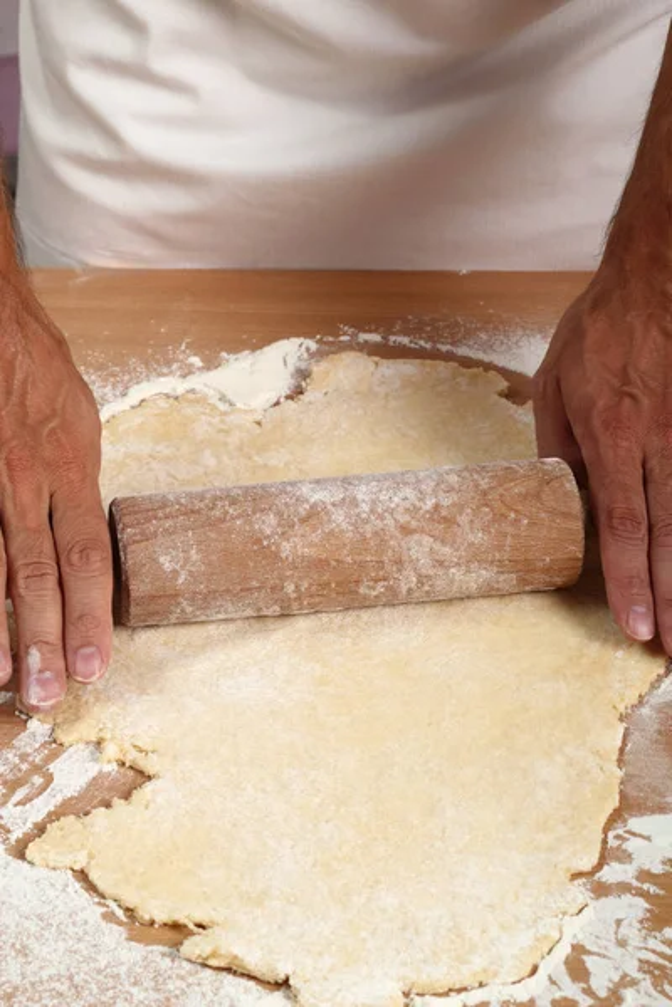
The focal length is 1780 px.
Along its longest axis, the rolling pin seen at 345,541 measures 0.21 meters.
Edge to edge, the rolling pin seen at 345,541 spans 0.06 meters.
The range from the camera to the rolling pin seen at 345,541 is 0.82 meters.
